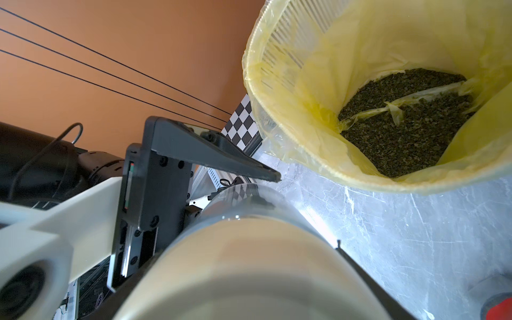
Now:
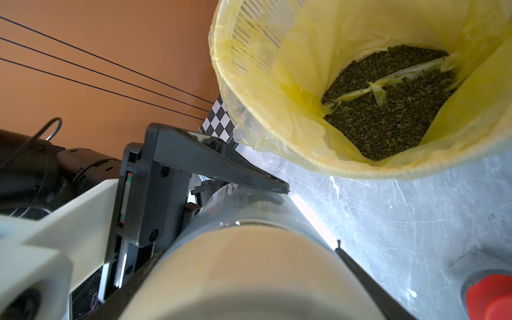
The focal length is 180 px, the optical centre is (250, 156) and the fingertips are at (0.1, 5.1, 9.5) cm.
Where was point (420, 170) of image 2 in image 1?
[436, 186]
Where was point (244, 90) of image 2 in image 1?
[274, 108]
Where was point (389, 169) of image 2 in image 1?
[409, 184]
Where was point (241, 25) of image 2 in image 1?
[270, 49]
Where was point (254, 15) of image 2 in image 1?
[282, 41]
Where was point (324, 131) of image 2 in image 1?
[346, 147]
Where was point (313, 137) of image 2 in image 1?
[336, 152]
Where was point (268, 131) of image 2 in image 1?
[297, 145]
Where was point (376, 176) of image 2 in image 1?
[397, 189]
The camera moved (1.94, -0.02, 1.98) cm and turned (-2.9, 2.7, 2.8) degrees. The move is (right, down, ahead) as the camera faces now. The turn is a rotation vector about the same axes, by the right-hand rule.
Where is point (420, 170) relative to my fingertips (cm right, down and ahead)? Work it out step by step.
Same point in image 1: (436, 186)
Lens distortion: small
Without the rotation = (436, 186) rotated by (2.9, -2.7, -2.8) degrees = (419, 167)
Shift in y = 167 − 170 = -3 px, too small to triangulate
Depth by eye ≈ 8.3 cm
Right of the camera = (x − centre x) × depth ÷ focal length = (420 − 250) × 8.3 ÷ 180 = 7.8 cm
Down from the camera = (y − centre y) × depth ÷ focal length = (170 − 156) × 8.3 ÷ 180 = 0.6 cm
Offset = (right, down, depth) − fingertips = (7.8, 0.6, 8.3) − (0.1, 5.1, 9.5) = (7.7, -4.5, -1.2) cm
Between the fingers? no
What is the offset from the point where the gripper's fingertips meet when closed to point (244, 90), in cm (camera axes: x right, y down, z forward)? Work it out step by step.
Same point in image 1: (274, 108)
Lens distortion: small
Without the rotation = (274, 108) rotated by (2.9, -2.7, -2.8) degrees = (263, 97)
Shift in x = 263 − 244 = 19 px
Pixels from centre = 263 − 250 = 13 px
Depth = (focal length × move right − pixels from centre × move ahead) ÷ shift = (180 × 1.94 − 13 × 1.98) ÷ 19 = (349.2 − 25.74) ÷ 19 = 323.46 ÷ 19 = 17.0 cm
Right of the camera ≈ -0.5 cm
Down from the camera ≈ -5.8 cm
Offset = (right, down, depth) − fingertips = (-0.5, -5.8, 17.0) − (0.1, 5.1, 9.5) = (-0.6, -10.9, 7.5) cm
Between the fingers? no
